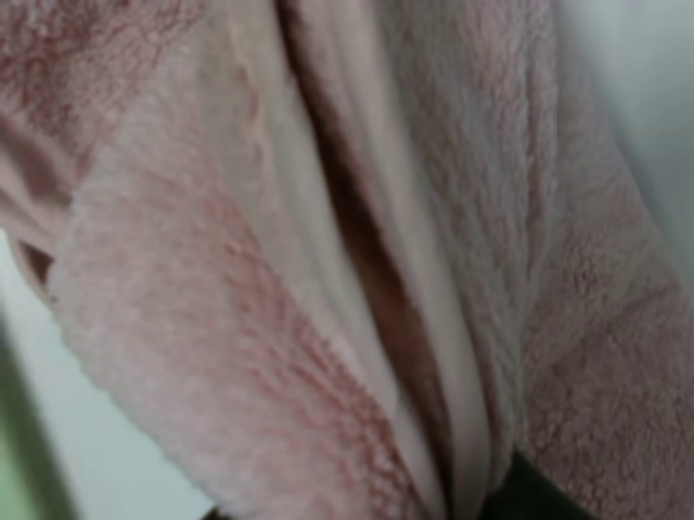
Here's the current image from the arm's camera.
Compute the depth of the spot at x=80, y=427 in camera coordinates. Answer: 20.6 cm
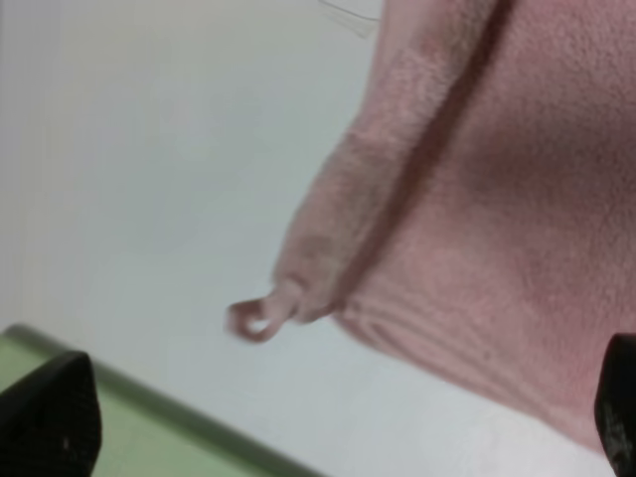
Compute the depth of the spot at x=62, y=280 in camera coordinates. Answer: 33.2 cm
